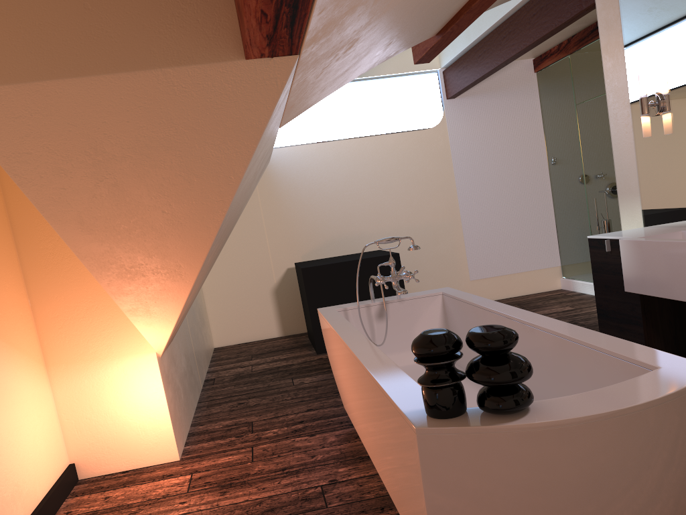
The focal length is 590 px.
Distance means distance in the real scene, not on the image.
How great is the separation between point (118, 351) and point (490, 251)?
4448mm

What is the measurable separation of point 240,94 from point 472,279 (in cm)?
528

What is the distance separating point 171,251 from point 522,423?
137cm

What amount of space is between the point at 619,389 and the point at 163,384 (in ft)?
7.72

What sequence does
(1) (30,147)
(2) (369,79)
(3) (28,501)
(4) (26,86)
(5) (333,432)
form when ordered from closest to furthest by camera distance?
(4) (26,86) < (1) (30,147) < (3) (28,501) < (5) (333,432) < (2) (369,79)

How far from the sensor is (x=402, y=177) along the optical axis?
626 centimetres

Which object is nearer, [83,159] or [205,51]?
[205,51]

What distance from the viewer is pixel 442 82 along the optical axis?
6.26 metres

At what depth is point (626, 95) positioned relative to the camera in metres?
3.43

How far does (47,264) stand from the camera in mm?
2963

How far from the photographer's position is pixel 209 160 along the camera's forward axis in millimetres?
1703

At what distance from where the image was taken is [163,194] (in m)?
1.81

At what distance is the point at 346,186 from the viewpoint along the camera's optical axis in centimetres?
618

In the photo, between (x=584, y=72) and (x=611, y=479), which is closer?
(x=611, y=479)

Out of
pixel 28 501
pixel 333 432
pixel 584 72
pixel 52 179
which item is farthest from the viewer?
pixel 584 72

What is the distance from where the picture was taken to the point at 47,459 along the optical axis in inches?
112

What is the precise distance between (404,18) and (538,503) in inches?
66.0

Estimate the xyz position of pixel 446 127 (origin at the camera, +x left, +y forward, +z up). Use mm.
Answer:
(-1098, 6299, 1628)

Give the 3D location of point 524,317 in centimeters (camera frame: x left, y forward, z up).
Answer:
(-73, 240, -15)

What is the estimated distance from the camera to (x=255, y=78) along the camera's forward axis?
4.77 feet

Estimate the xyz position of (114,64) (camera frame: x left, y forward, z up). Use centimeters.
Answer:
(52, 135, 49)

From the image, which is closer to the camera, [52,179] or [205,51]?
[205,51]

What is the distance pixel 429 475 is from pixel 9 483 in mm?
1893
